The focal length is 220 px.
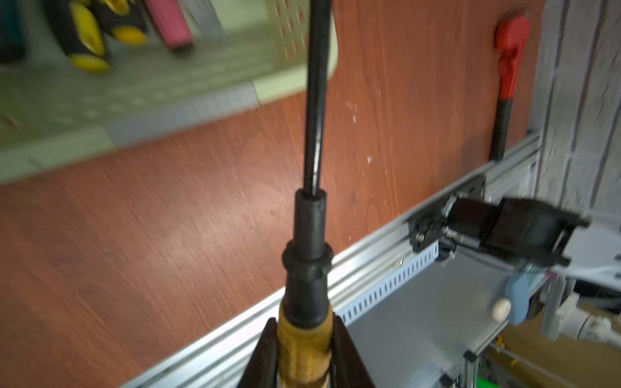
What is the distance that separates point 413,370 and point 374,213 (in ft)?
1.429

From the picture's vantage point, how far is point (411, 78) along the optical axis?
287 mm

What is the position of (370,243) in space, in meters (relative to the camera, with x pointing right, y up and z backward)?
(0.099, -0.069, -0.340)

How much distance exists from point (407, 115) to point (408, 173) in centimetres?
8.2

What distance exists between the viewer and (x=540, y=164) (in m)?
0.526

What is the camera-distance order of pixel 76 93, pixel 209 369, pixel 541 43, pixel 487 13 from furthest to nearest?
pixel 541 43 → pixel 487 13 → pixel 209 369 → pixel 76 93

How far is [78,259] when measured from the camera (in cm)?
18.5

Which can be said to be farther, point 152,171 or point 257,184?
point 257,184

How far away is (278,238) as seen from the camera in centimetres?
26.4

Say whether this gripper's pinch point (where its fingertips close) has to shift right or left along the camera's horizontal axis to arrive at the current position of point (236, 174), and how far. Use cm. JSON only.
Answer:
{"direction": "left", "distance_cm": 7.2}

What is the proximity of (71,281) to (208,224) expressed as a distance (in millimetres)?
116

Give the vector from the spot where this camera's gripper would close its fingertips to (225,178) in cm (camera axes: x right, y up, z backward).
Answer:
(-8.2, 6.8, -12.4)

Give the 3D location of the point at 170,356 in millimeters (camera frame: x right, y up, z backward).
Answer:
(-154, -168, -245)

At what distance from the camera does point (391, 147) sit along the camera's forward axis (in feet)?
0.999

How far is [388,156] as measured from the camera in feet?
1.007

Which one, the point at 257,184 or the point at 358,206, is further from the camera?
the point at 358,206

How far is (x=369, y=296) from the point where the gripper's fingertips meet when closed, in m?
0.315

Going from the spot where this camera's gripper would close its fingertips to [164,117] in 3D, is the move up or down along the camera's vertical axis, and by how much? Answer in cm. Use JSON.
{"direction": "up", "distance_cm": 9.1}

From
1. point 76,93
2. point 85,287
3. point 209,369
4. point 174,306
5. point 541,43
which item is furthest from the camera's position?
point 541,43

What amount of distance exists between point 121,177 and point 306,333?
20.0 centimetres

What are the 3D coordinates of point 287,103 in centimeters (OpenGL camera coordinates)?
(-2.0, 9.1, -22.6)

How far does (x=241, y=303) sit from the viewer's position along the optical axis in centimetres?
26.7

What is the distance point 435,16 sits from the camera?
278mm

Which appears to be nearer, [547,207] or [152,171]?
[152,171]

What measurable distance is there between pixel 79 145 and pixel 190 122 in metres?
0.051

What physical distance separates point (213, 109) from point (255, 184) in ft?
0.370

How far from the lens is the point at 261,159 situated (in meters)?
0.230
